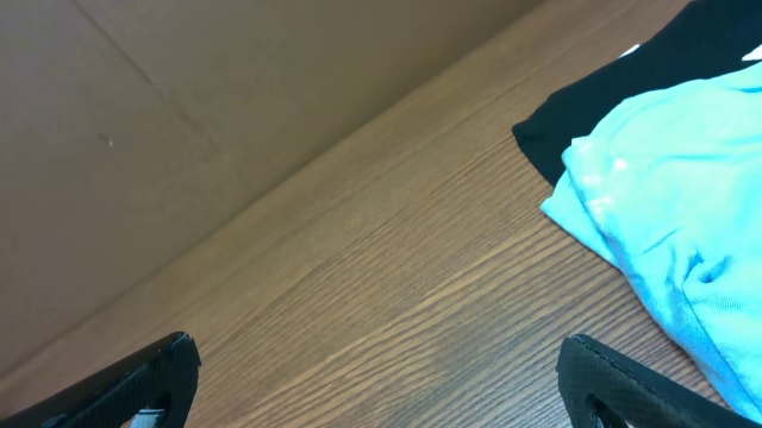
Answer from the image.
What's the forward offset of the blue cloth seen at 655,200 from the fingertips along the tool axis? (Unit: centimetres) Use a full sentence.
Counting only the direction the gripper points, the blue cloth seen at 655,200 is ahead of the jaw tips by 14.6 cm.
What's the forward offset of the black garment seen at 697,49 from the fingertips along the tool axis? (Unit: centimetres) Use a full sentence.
Counting only the direction the gripper points, the black garment seen at 697,49 is ahead of the jaw tips by 30.0 cm.
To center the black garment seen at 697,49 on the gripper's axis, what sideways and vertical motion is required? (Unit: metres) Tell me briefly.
You'd move 0.282 m right and 0.062 m up.
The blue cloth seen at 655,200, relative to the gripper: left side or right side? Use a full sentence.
Relative to the end effector, the blue cloth seen at 655,200 falls on the right.
